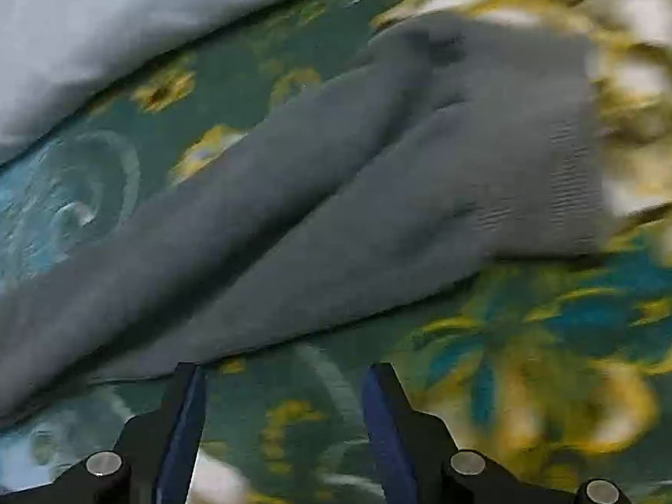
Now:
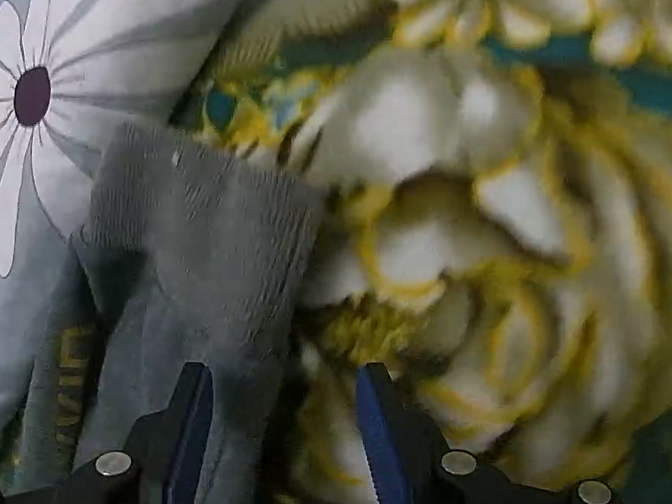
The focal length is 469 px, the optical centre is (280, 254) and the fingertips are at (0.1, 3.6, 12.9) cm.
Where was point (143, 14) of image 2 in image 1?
out of view
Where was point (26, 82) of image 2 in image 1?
out of view
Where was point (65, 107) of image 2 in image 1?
out of view
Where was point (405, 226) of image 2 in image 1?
[637, 61]
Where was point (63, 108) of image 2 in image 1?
out of view
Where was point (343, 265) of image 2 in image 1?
[592, 57]
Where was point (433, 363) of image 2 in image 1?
[636, 137]
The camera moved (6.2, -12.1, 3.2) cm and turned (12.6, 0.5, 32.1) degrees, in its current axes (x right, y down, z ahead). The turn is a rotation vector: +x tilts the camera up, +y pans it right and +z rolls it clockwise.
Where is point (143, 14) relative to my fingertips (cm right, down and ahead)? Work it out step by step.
Same point in image 1: out of view, so can't triangulate
Depth: about 18.7 cm
Right of the camera: about -6.2 cm
Down from the camera: about -10.9 cm
From the fingertips = (right, down, depth) - fingertips = (-6.2, -10.9, 18.7) - (0.1, 3.6, 12.9) = (-6.3, -14.5, 5.8) cm
Is that point where the fingertips would close? no
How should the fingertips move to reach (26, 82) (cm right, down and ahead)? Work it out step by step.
Same point in image 1: out of view, so can't triangulate
Depth: about 22.3 cm
Right of the camera: about -14.3 cm
Down from the camera: about -9.7 cm
From the fingertips = (right, down, depth) - fingertips = (-14.3, -9.7, 22.3) - (0.1, 3.6, 12.9) = (-14.4, -13.3, 9.4) cm
Is that point where the fingertips would close? no
